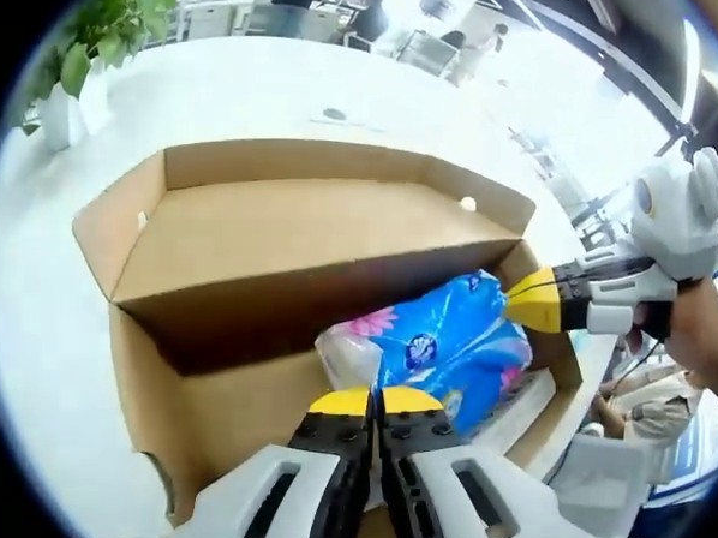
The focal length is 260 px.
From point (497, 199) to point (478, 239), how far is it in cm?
8.7

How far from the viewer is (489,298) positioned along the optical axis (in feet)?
0.508

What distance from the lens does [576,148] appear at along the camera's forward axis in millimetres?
2396

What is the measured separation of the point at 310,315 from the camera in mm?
156

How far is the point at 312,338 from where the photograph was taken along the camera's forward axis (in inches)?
7.15

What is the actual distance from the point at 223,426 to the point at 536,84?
16.203 ft

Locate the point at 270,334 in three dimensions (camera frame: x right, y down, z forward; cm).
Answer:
(-5.9, 4.3, 15.8)

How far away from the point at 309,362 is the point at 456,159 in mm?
426

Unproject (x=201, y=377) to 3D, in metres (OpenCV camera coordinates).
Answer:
(-0.110, 0.073, 0.137)

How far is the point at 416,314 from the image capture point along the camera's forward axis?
13.2 cm

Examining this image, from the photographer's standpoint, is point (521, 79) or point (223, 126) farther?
point (521, 79)

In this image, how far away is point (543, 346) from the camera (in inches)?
6.98

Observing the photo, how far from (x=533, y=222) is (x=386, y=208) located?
0.414m

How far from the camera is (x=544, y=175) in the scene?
1.901m

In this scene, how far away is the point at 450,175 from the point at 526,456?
283 millimetres

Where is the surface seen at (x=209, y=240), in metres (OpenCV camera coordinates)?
(-0.078, -0.015, 0.114)

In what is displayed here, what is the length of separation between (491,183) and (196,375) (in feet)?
1.016

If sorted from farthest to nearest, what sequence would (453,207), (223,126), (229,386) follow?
(223,126), (453,207), (229,386)

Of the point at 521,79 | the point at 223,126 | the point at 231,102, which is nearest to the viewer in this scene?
the point at 223,126

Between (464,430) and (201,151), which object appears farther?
(201,151)

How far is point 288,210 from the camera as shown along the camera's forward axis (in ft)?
0.519

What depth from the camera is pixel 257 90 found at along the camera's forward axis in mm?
322

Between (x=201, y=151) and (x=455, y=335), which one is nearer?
(x=455, y=335)
